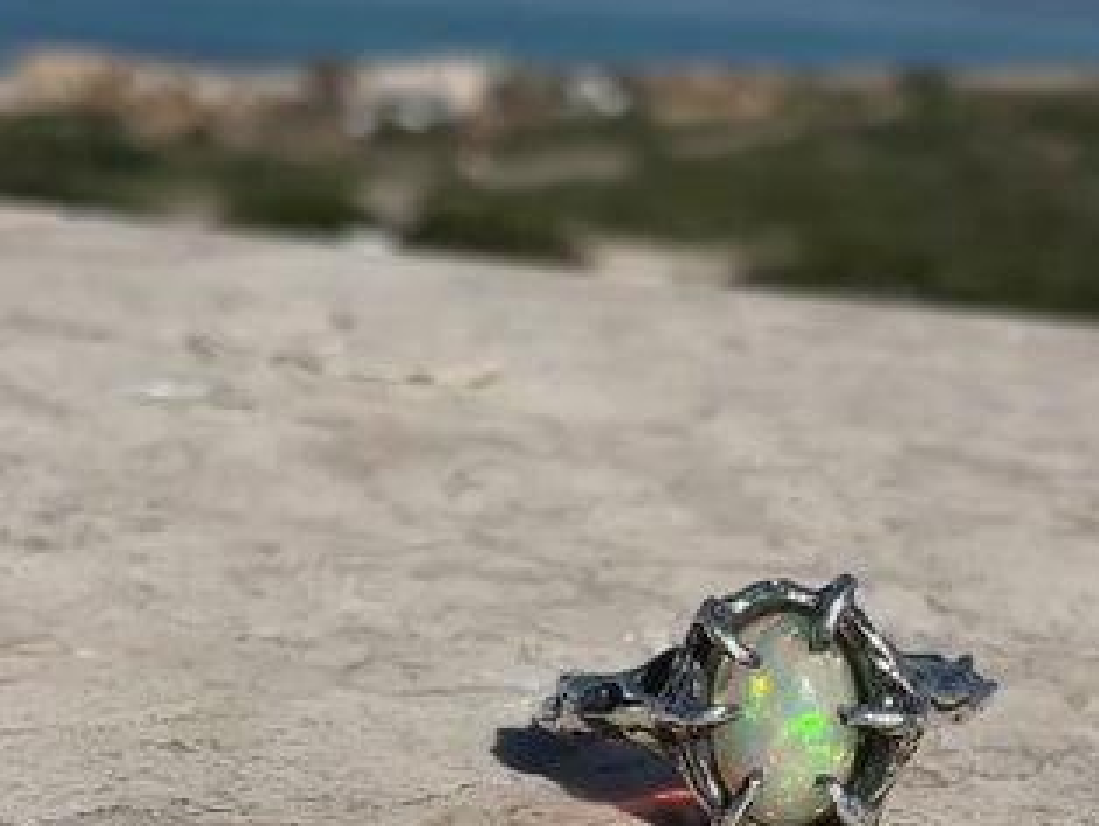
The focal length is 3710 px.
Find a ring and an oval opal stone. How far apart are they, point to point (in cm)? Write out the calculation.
Ring: at (778, 712), depth ≈ 17.0 cm
Oval opal stone: at (785, 719), depth ≈ 17.0 cm
Difference across the image ≈ 0.0 cm
Depth difference = 17.0 - 17.0 = 0.0 cm
Total distance = √(difference across the image² + depth difference²) = √(0.0² + 0.0²) = 0.0 cm
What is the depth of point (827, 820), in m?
0.173
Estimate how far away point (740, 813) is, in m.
0.172
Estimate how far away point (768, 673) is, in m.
0.169
